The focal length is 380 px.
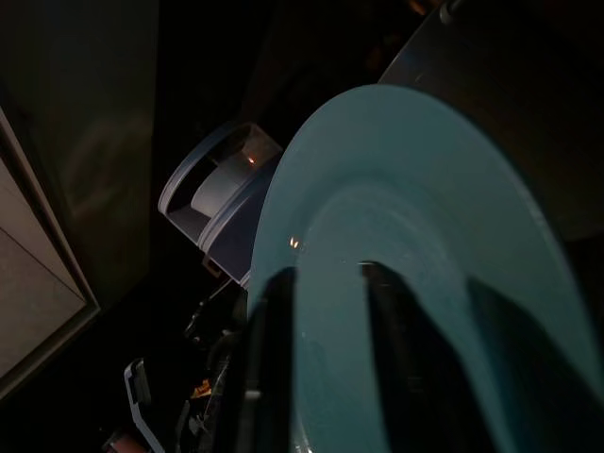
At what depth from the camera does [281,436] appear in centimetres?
7.3

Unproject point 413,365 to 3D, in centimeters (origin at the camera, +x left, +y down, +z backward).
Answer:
(-2.2, 2.9, -7.3)

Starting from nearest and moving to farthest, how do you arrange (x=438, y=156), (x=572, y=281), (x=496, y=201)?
1. (x=572, y=281)
2. (x=496, y=201)
3. (x=438, y=156)

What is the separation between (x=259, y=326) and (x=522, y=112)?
12.59 inches

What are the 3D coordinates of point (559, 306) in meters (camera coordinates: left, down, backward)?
(-0.054, 0.019, -0.079)

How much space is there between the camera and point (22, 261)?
1055mm

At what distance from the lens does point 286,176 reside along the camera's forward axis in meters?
0.214

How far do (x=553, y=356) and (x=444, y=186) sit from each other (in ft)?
0.178

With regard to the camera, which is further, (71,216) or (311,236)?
(71,216)

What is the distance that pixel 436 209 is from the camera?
0.120 meters

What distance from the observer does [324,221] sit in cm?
19.4

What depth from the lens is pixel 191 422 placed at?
24.3 centimetres

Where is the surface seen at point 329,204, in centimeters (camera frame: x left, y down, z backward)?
(-1.5, -0.7, -18.9)

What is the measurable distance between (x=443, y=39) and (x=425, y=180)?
0.237 metres

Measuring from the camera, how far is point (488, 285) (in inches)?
3.78

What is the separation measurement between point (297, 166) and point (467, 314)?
12.3cm

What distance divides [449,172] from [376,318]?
0.166 feet

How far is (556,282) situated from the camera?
80 mm

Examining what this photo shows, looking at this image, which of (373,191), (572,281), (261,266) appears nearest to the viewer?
(572,281)

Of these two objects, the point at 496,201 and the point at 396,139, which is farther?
the point at 396,139

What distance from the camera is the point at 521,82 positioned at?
1.014 feet

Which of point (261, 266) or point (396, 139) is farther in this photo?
point (261, 266)

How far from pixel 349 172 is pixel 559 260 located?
0.332 feet
